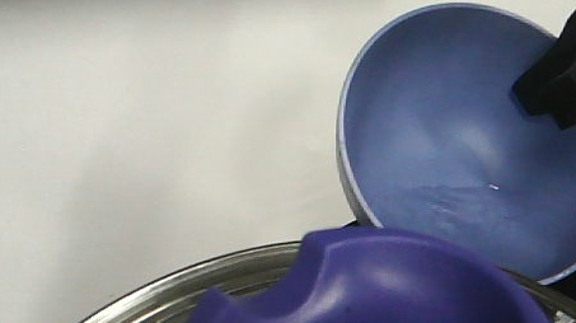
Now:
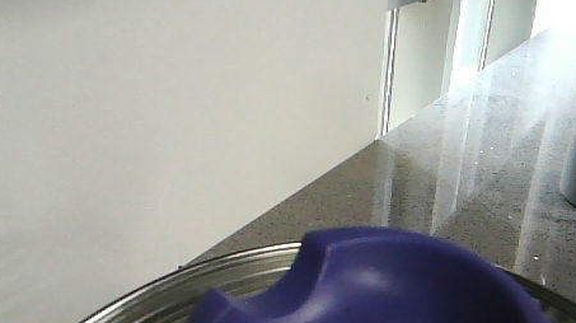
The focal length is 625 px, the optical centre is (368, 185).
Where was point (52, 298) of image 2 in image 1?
[334, 202]
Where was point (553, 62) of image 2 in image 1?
out of view
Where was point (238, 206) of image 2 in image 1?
hidden
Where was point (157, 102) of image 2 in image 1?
hidden
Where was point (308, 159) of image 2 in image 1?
hidden
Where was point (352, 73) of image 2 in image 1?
out of view
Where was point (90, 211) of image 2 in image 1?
hidden
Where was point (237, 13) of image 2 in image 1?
hidden
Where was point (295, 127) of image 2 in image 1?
hidden
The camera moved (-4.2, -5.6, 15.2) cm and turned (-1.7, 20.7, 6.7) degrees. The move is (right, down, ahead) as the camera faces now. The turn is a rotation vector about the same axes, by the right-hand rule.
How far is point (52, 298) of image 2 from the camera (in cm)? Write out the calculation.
Same point in image 1: (334, 202)
Lens distortion: small
With the camera's turn undone = (334, 202) rotated by (1.7, -20.7, -6.7) degrees = (94, 202)
Shift in y = 202 - 298 = -96 px
Pixels from centre = 202 - 185 = 17 px
Depth = (focal length * move down - pixels from centre * move ahead) / shift = (625 * (-5.6) - 17 * 15.2) / (-96) = (-3500 - 258.4) / (-96) = -3758.4 / (-96) = 39.1 cm
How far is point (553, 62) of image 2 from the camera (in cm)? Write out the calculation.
Same point in image 1: out of view, so can't triangulate
Depth by eye ~ 113.2 cm
